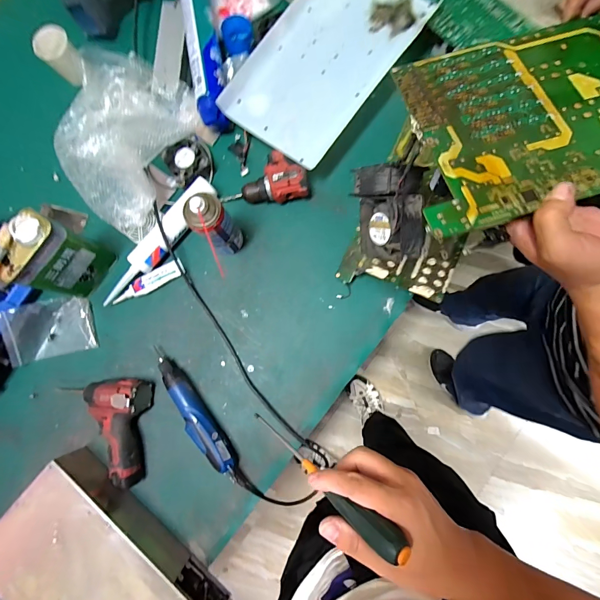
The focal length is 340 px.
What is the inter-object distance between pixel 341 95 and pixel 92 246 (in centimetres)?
56.9

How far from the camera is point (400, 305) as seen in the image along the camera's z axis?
0.66m

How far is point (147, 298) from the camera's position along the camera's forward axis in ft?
2.25

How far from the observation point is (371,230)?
462 millimetres

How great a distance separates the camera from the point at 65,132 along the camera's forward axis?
0.71 m

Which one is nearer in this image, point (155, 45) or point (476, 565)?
point (476, 565)

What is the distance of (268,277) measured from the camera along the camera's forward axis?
678 mm

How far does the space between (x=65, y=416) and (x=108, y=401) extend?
133 mm

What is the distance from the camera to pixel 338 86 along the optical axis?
66.4cm

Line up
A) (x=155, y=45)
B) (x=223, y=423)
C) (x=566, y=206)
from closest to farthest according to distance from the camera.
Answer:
(x=566, y=206), (x=223, y=423), (x=155, y=45)

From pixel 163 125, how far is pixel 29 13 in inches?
16.34

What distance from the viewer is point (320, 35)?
0.67 meters

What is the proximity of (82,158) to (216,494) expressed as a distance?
2.313 ft

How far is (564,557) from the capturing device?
124.2 centimetres

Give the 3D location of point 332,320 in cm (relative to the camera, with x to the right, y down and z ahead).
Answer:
(6.3, 3.9, 65.7)

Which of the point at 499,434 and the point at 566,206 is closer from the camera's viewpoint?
the point at 566,206

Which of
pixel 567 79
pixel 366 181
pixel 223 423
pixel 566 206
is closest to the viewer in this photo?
pixel 566 206

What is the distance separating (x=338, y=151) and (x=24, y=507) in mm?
854

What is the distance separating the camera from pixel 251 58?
2.259 ft

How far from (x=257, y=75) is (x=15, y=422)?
85.7 centimetres

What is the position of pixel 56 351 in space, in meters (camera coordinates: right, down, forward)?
(-0.494, 0.105, 0.682)

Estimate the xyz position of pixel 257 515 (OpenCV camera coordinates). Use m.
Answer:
(-0.169, 0.853, 1.329)

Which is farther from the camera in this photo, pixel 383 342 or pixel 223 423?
pixel 383 342
